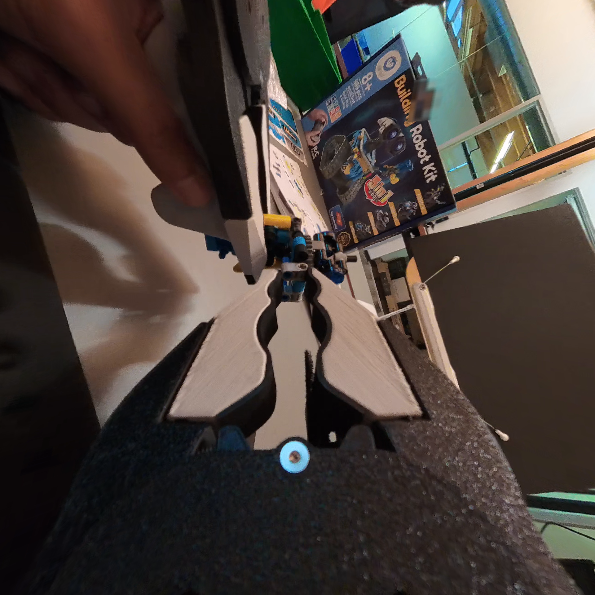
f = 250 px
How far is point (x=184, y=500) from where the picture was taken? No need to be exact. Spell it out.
five centimetres

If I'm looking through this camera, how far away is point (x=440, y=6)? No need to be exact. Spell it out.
three hundred fifty-one centimetres

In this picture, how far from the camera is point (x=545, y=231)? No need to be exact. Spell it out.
forty-five centimetres

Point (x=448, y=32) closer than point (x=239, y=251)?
no

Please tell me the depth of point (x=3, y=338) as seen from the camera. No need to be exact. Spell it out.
nine centimetres

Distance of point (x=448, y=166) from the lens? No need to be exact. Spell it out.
three hundred eighty-seven centimetres

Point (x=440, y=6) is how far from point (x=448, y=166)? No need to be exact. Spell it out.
two hundred twelve centimetres

